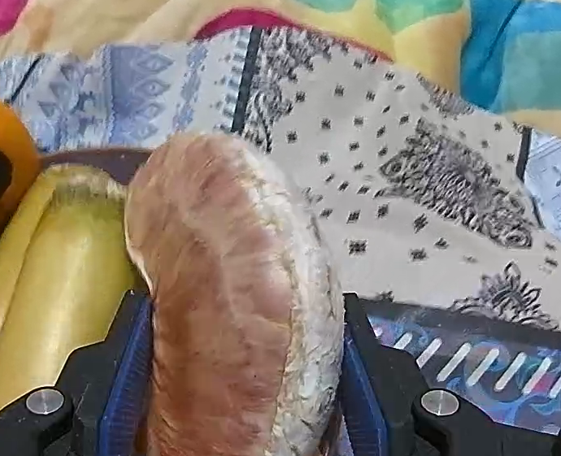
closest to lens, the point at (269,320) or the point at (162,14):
the point at (269,320)
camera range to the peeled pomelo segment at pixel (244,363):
96mm
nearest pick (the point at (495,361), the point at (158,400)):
the point at (158,400)
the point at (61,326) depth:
110mm
